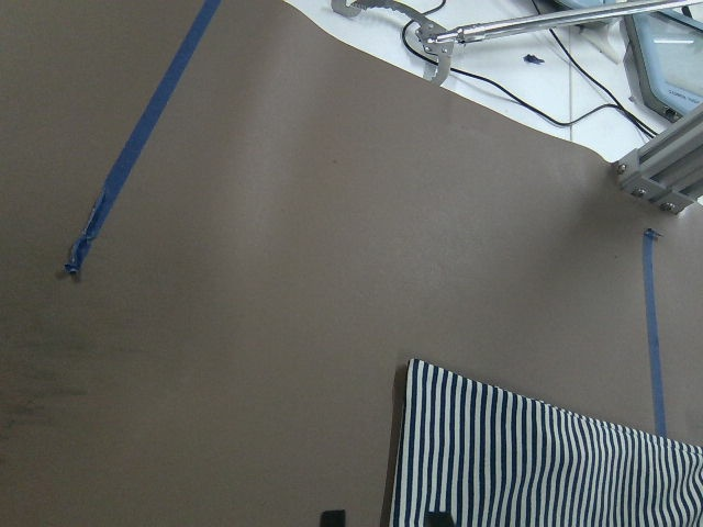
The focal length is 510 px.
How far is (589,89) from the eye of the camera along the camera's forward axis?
0.686 m

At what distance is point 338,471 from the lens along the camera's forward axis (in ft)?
0.910

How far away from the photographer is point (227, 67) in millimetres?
360

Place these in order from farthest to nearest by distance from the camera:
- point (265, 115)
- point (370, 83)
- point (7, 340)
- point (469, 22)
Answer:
point (469, 22) > point (370, 83) > point (265, 115) > point (7, 340)

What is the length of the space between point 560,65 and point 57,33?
23.80 inches

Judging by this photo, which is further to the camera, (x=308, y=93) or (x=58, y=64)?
(x=308, y=93)

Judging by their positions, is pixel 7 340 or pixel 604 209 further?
pixel 604 209

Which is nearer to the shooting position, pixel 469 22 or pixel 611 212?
pixel 611 212

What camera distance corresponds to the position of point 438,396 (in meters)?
0.314

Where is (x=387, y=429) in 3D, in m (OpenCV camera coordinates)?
(0.020, 0.095, 0.296)

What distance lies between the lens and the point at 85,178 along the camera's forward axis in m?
0.294

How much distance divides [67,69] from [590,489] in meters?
0.421

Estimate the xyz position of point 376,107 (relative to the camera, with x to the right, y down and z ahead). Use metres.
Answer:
(0.019, -0.123, 0.394)

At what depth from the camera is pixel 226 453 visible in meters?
0.262

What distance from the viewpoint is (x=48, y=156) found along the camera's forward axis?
0.956 feet

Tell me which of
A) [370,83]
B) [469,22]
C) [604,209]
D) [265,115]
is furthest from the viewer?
[469,22]

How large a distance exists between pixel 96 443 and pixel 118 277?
0.282 ft

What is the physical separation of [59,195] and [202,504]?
18.3cm

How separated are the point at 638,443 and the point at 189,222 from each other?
33.3 cm

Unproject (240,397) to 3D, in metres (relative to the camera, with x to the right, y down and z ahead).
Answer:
(-0.060, 0.071, 0.275)

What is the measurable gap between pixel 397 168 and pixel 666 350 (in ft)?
0.830

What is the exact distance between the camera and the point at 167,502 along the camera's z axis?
0.801 feet

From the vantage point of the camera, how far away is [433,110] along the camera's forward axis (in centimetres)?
41.4
